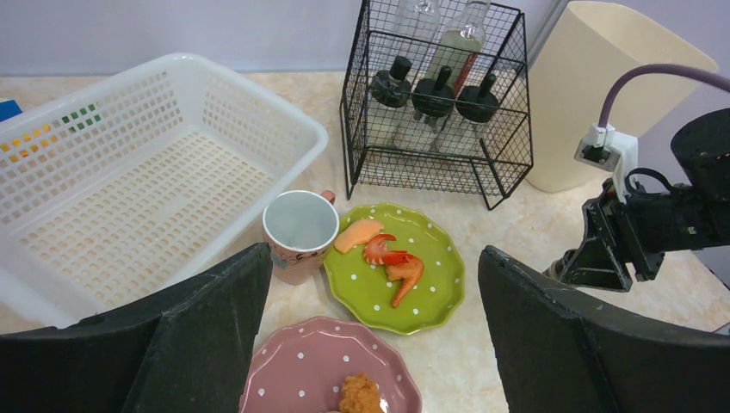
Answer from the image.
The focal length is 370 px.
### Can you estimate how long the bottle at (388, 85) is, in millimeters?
It measures roughly 128 mm.

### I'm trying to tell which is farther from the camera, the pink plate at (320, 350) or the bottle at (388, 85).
Looks like the bottle.

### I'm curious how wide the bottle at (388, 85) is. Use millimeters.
Looks like 51 mm.

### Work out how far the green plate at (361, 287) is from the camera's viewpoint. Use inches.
Its depth is about 18.6 in.

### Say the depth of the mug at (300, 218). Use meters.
Somewhere near 0.449 m.

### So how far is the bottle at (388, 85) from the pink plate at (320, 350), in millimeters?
About 352 mm apart.

